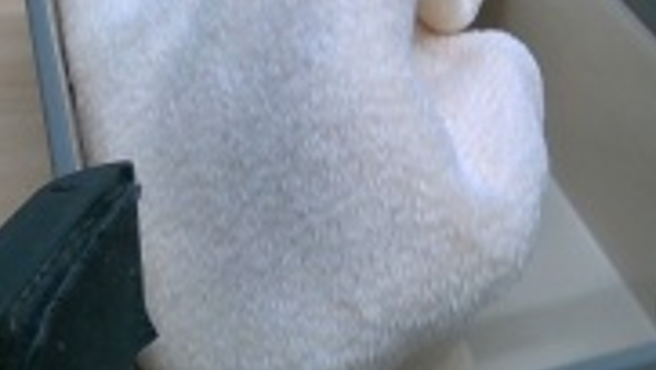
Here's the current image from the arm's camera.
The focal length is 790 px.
Looking at this photo, what's the depth of the towel near (317, 128) (cm)? Roughly is fine. Don't use digits.
=> sixteen centimetres
Is the camera closer to the point at (183, 154) than to the point at (429, 241)? True or false?
=> false
What is the distance between the camera and the point at (324, 302) (cm)? Roughly is fine. Don't use digits.
=> fifteen centimetres
